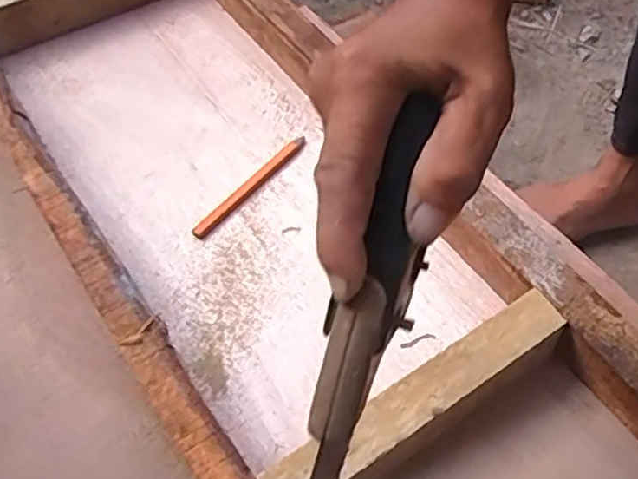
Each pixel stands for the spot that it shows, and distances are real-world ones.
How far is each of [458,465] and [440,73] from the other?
1.036 feet

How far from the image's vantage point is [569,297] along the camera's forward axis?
0.485 meters

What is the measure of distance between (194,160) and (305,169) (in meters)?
0.108

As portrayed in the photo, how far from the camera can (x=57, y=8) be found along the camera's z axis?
76.9 cm

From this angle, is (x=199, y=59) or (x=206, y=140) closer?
(x=206, y=140)

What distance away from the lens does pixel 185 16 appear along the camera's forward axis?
80.5 cm

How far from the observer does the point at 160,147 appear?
685 millimetres

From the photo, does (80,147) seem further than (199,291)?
Yes

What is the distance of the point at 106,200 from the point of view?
64.5cm

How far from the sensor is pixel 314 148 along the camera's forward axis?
0.671 metres

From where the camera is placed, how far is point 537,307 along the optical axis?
485 mm

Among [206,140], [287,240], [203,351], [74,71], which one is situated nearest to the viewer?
[203,351]

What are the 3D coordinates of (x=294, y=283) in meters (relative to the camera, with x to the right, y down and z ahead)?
(-0.019, 0.038, 0.578)

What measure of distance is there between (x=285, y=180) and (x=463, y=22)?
388 millimetres

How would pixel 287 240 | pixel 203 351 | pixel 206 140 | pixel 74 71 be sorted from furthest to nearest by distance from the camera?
pixel 74 71
pixel 206 140
pixel 287 240
pixel 203 351

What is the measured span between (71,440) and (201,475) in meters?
0.141

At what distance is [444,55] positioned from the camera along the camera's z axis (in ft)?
0.833

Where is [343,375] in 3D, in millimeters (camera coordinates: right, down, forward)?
(11, 54, 266)

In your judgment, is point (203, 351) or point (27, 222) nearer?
point (203, 351)

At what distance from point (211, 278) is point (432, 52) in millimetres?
377

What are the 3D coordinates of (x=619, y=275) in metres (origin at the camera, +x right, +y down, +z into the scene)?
(0.362, 0.043, 0.767)

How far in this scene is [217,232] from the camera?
0.616 m

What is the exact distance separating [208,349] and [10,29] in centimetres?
43.0
